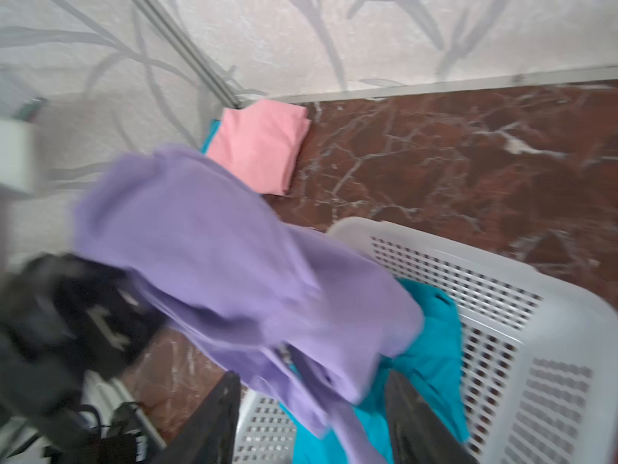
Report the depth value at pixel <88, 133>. Around 0.578 meters.
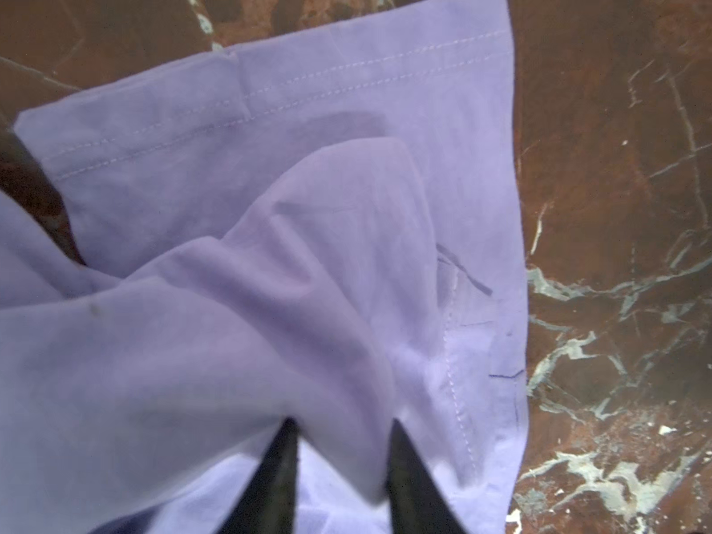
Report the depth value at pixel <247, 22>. Around 0.104 meters.
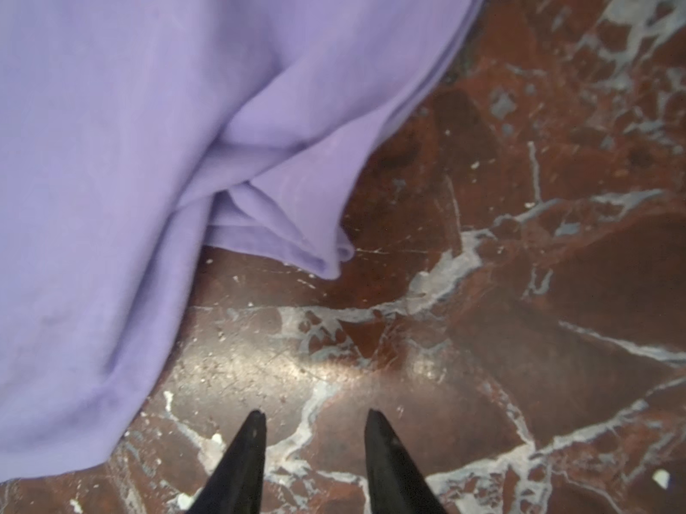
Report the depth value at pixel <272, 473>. Around 0.134 meters.
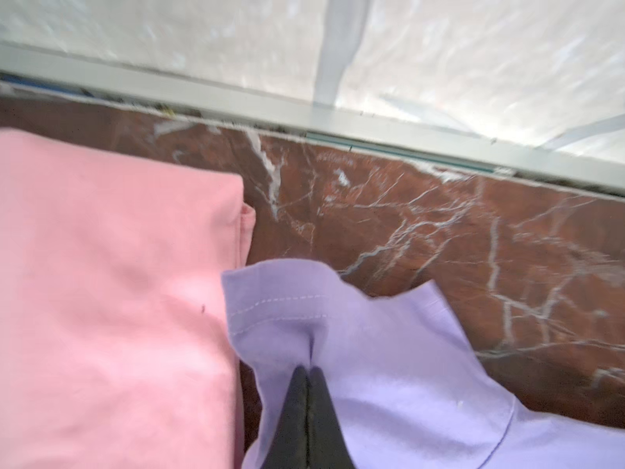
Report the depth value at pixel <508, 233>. Around 0.207 meters.
